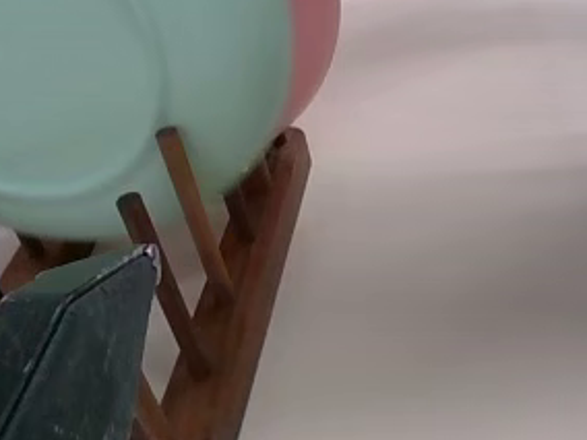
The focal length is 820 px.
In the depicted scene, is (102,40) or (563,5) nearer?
(102,40)

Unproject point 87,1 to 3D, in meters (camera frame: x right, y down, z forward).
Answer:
(-0.060, -0.064, 0.246)

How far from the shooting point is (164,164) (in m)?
0.28

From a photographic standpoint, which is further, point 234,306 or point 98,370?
point 234,306

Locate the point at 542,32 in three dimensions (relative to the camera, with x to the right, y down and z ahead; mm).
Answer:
(146, -111, 470)

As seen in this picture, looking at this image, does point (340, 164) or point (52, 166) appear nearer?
point (52, 166)

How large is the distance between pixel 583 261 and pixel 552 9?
0.24m

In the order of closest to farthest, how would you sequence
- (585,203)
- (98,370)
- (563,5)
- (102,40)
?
(98,370)
(102,40)
(585,203)
(563,5)

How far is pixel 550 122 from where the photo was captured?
1.293 feet

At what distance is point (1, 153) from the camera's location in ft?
0.95

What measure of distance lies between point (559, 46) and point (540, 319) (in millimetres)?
217

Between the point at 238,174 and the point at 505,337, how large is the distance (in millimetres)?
114

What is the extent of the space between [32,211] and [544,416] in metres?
0.20

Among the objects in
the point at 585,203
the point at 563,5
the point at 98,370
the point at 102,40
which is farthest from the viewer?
the point at 563,5

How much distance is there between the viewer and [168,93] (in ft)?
0.86

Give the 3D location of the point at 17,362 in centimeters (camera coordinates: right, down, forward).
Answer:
(-2.4, 1.2, 7.2)

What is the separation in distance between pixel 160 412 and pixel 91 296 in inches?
7.19

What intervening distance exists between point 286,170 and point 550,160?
0.12 meters

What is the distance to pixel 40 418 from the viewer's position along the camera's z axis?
0.07 meters

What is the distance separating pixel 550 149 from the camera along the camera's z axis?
377 millimetres

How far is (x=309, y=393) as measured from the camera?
0.29m

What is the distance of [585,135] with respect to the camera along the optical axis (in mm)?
381

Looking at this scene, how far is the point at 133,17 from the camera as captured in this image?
246 mm
